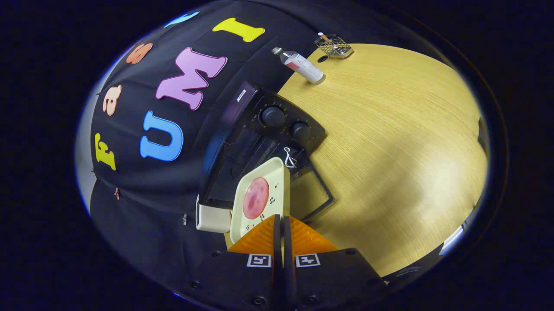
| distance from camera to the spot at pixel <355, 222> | 20.2 cm. |
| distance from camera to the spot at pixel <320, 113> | 34.5 cm. |
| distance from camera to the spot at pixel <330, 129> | 30.5 cm. |
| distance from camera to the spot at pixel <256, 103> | 19.7 cm. |
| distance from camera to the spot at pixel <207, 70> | 48.8 cm. |
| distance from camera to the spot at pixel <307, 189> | 30.9 cm. |
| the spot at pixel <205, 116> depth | 64.7 cm. |
